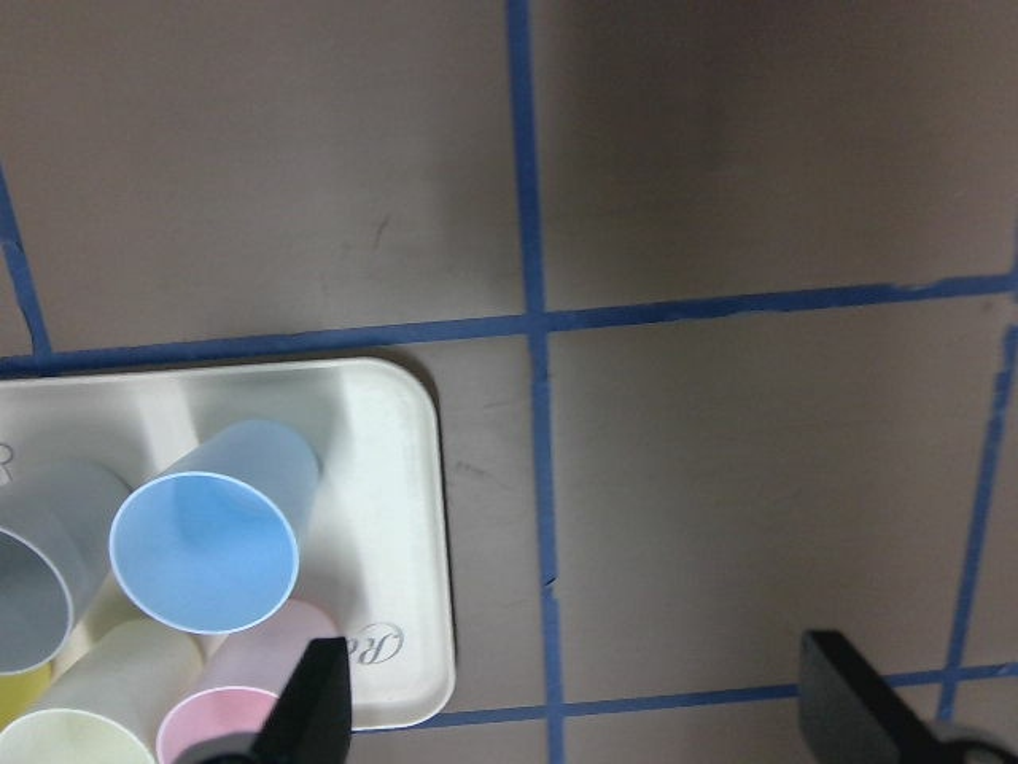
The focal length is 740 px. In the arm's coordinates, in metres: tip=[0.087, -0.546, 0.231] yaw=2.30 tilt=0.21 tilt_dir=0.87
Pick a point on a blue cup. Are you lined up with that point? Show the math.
Blue cup: pixel (215, 540)
Spot straight below the gripper: (523, 355)
Error right in the image ≈ -0.154 m
Error up in the image ≈ -0.078 m
Image right, in the arm's axes = (cos(yaw), sin(yaw)) = (cos(2.30), sin(2.30)) = (-0.666, 0.746)
Image up, in the arm's axes = (-sin(yaw), cos(yaw)) = (-0.746, -0.666)
Move = error right * image right + error up * image up = -0.154 * (-0.666, 0.746) + (-0.078) * (-0.746, -0.666) = (0.161, -0.063) m
Target = tip + move = (0.087, -0.546) + (0.161, -0.063) = (0.248, -0.609) m
Length of the move = sqrt(0.161^2 + (-0.063)^2) = 0.173 m
Lined up (within 0.02 m)? 0.173 >= 0.02, so no
